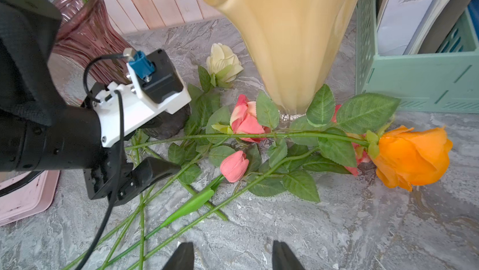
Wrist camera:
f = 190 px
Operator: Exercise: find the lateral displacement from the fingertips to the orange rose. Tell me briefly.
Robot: For the orange rose: 17.6 cm right.
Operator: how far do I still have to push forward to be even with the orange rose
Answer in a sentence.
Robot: It's 10.6 cm.
